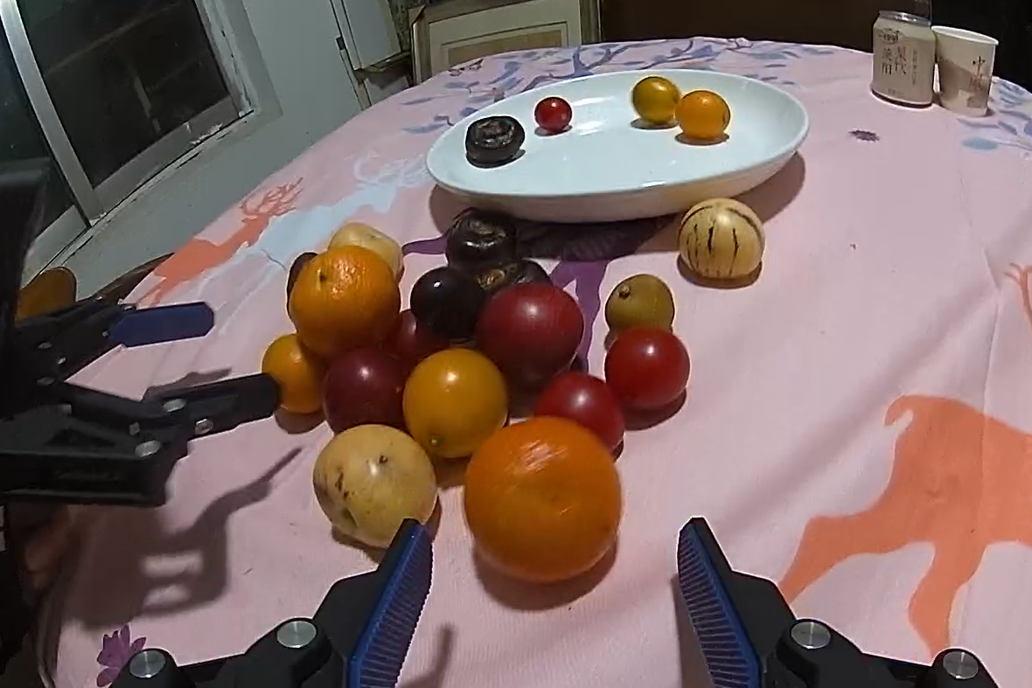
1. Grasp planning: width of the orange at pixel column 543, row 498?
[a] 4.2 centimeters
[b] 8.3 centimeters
a
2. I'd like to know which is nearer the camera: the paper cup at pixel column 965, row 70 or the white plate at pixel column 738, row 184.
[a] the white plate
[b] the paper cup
a
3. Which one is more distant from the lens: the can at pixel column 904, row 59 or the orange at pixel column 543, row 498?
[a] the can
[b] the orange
a
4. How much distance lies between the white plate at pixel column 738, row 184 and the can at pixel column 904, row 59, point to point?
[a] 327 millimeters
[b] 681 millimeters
a
